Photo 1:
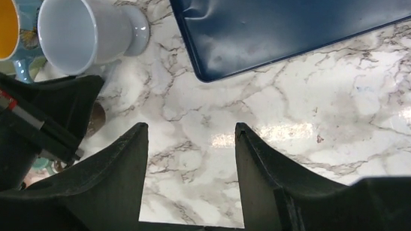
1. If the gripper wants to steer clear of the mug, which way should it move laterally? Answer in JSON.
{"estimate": "right"}
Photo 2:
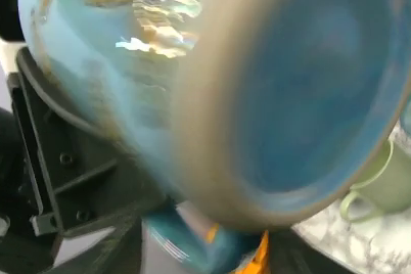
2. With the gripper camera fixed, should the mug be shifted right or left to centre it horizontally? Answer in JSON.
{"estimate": "left"}
